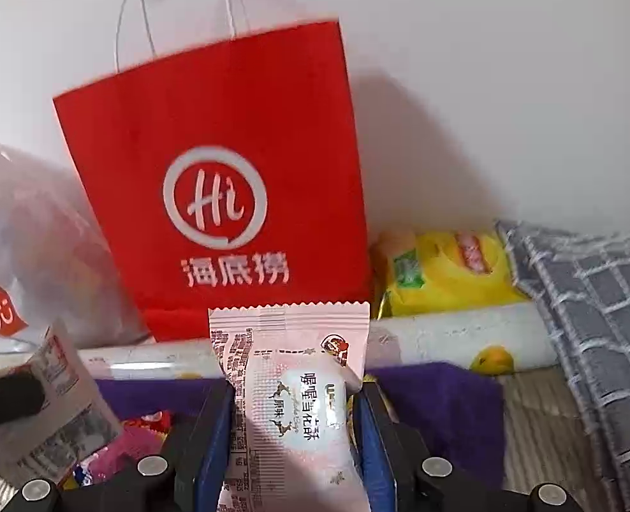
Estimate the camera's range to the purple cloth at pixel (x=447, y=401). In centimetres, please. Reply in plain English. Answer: The estimated depth of the purple cloth at pixel (x=447, y=401) from the camera is 25.7 cm.
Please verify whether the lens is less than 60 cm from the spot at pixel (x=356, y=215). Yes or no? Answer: yes
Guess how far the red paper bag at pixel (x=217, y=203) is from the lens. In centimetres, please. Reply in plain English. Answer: The red paper bag at pixel (x=217, y=203) appears at a camera distance of 29.1 cm.
